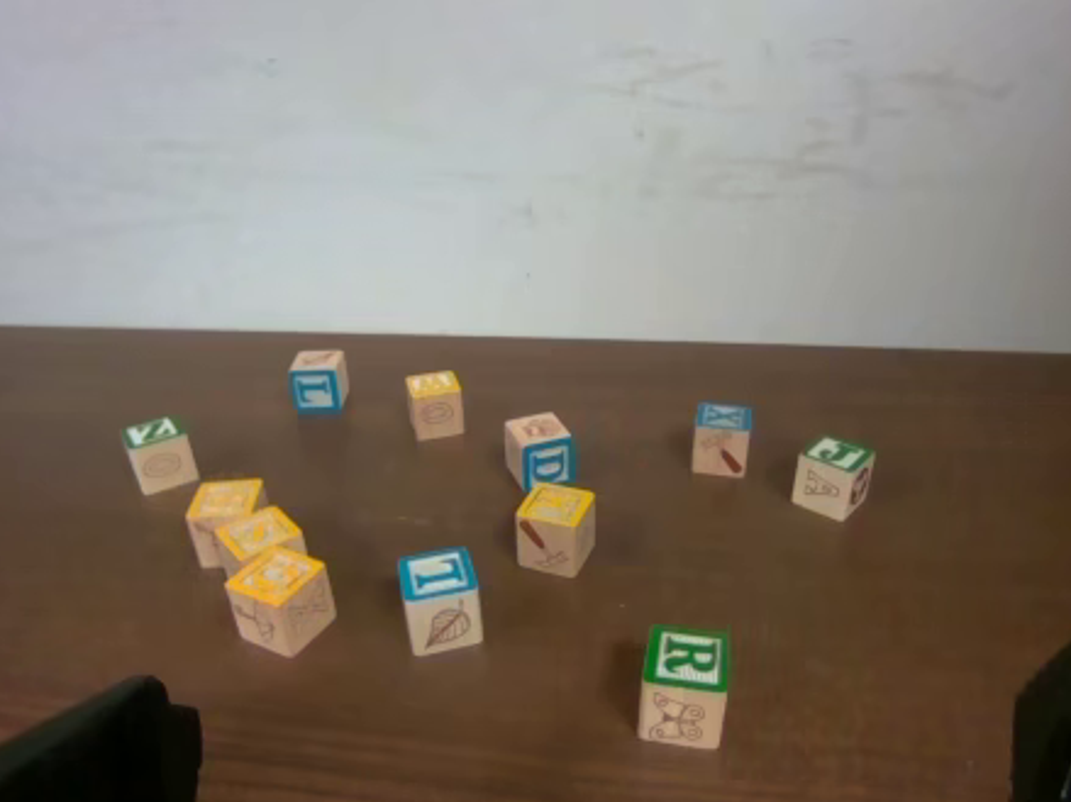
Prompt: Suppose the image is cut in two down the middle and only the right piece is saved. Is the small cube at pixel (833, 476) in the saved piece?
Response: Yes.

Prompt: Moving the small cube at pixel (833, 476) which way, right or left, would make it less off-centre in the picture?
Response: Left.

